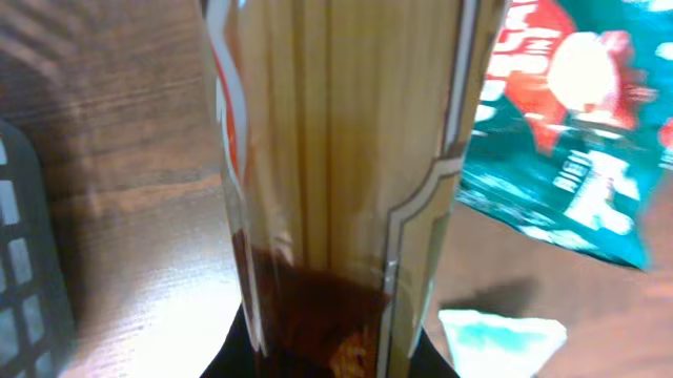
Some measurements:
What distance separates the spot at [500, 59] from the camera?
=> Approx. 8.8 inches.
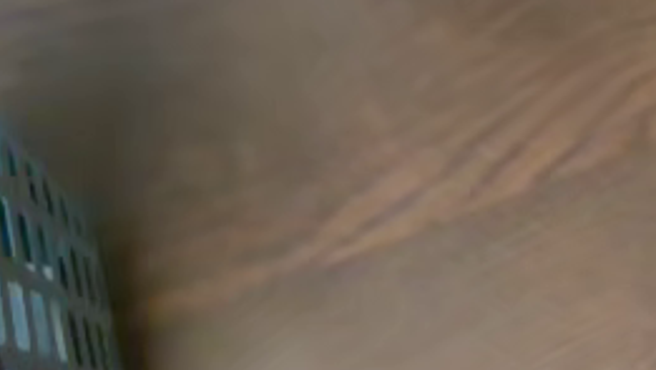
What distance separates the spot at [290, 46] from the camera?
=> Approx. 21.9 inches.
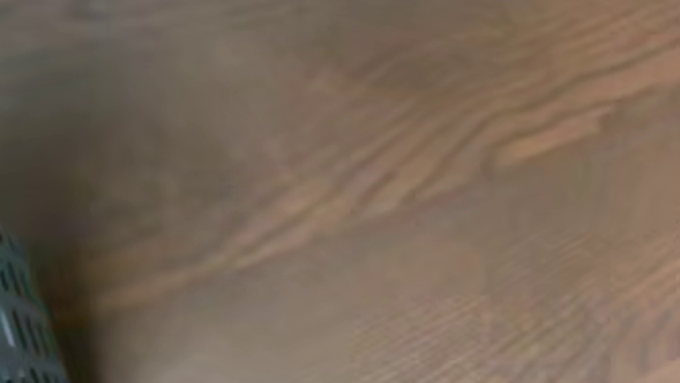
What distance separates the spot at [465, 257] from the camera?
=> Approx. 20.3 inches.
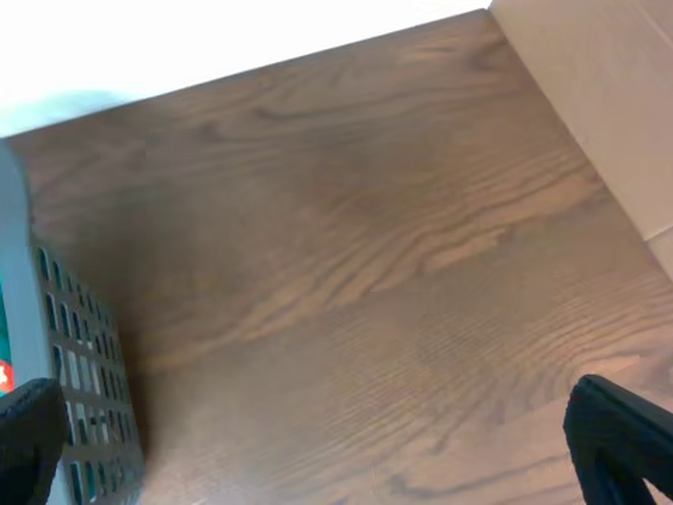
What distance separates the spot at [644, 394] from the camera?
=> Approx. 20.1 inches.
